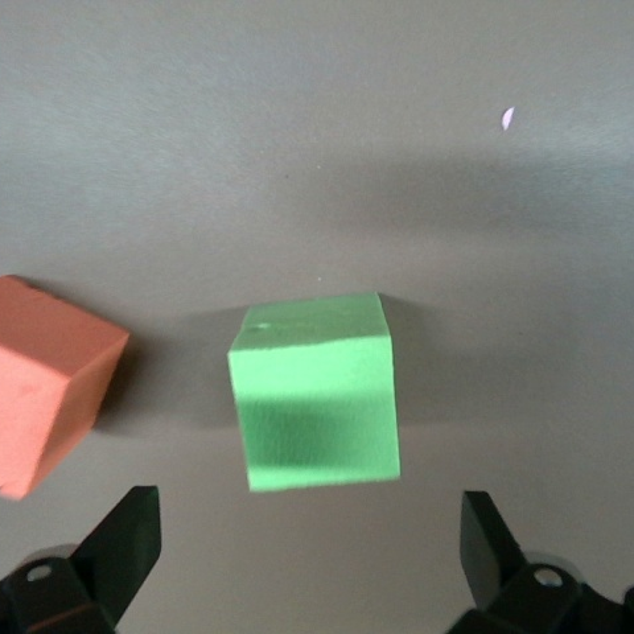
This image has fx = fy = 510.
Taking error as where the robot ended minus where it should be, in image x increasing rightward: if it should be at the orange-red block at (8, 385) but ended at the green block at (317, 392), is the error positive or negative?
positive
If this photo were rotated 90 degrees clockwise, would the orange-red block at (8, 385) be below or above the green block at (317, 392)?
above
